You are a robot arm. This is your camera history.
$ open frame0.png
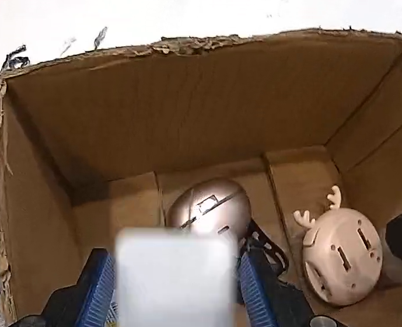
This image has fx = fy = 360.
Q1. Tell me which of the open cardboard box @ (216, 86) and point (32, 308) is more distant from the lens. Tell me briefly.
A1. The open cardboard box @ (216, 86).

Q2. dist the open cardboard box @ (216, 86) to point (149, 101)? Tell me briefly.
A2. Somewhere around 3.6 centimeters.

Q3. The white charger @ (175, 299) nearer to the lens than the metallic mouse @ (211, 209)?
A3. Yes.

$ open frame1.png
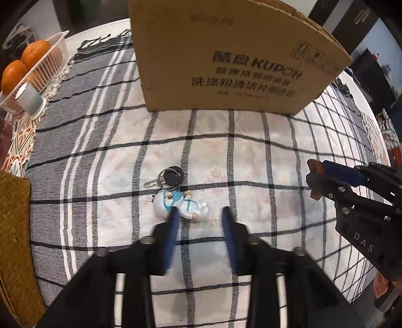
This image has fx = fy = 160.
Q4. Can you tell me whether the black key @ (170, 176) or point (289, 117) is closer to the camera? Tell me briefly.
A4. It looks like the black key @ (170, 176) is nearer.

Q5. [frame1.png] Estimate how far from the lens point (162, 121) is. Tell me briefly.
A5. Estimated at 18.4 centimeters.

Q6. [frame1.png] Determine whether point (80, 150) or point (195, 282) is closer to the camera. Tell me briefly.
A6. Point (195, 282) sits closer.

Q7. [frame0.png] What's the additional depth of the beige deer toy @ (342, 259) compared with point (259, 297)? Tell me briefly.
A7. 13.0 centimeters farther.

